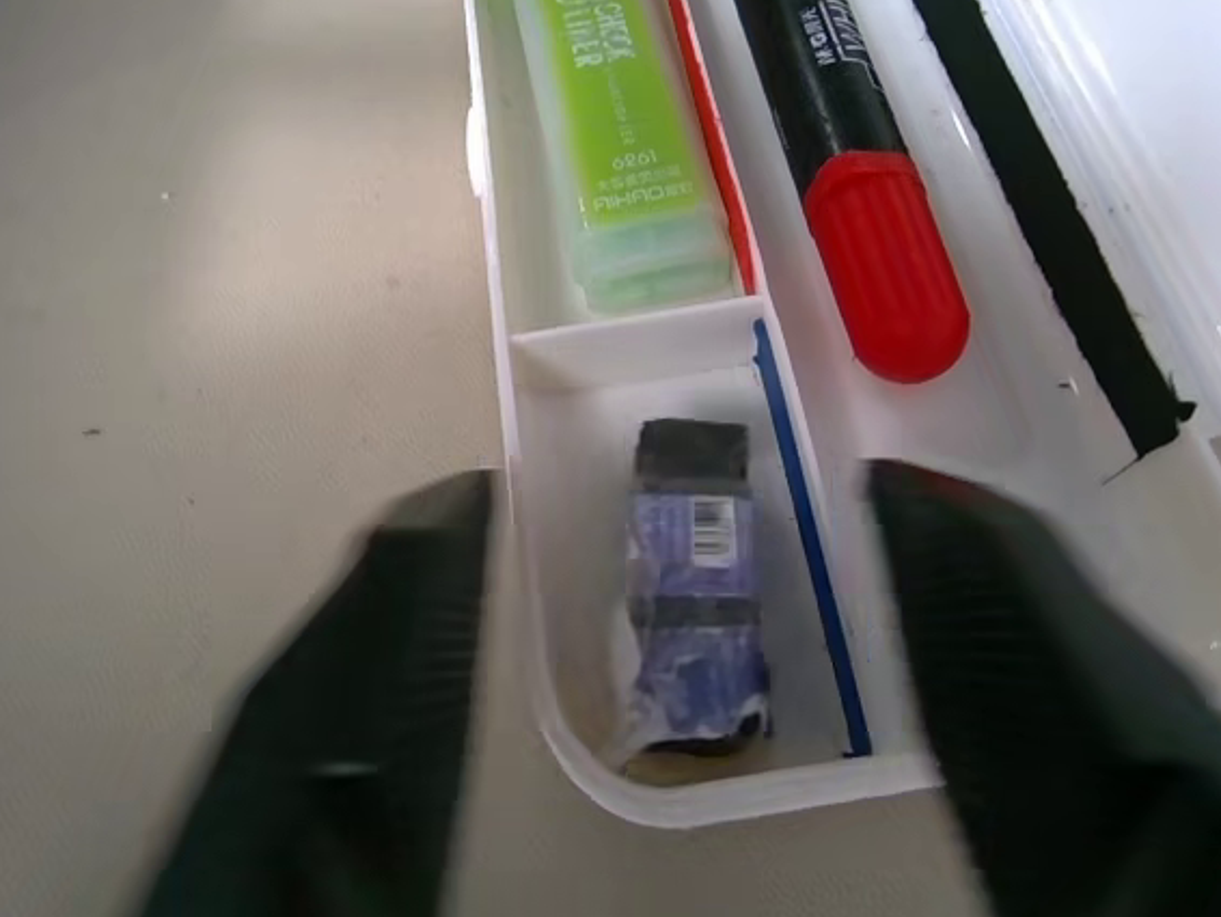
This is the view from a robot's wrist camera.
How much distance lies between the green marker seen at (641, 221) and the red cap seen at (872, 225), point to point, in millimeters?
I get 33 mm.
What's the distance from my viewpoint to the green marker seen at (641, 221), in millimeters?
That's 124 mm.
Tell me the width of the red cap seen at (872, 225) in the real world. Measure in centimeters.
About 1.6 cm.
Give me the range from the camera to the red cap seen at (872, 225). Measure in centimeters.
Roughly 12.2 cm.
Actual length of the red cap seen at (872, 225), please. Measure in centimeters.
Somewhere around 3.6 cm.
